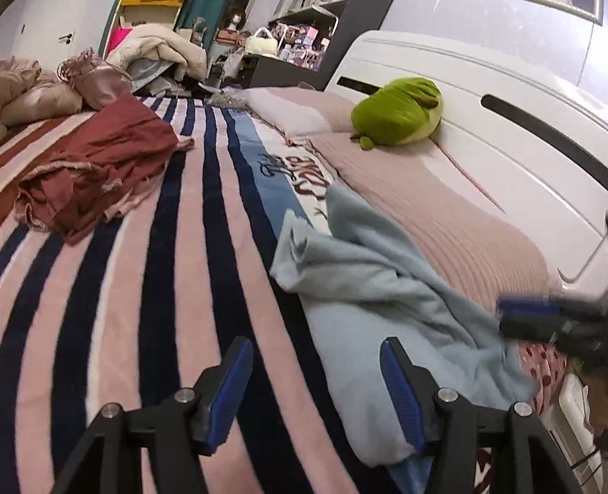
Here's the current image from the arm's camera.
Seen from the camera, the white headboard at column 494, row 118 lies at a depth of 24.2 inches.
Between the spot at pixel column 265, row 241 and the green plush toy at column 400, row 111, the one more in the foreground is the spot at pixel column 265, row 241.
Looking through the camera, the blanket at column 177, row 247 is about 10.8 inches away.
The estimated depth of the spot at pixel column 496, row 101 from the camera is 23.7 inches.
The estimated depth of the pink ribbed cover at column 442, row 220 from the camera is 15.9 inches.
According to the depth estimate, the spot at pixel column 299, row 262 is 8.8 inches from the camera.
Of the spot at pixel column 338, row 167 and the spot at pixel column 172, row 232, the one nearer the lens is the spot at pixel column 172, row 232.
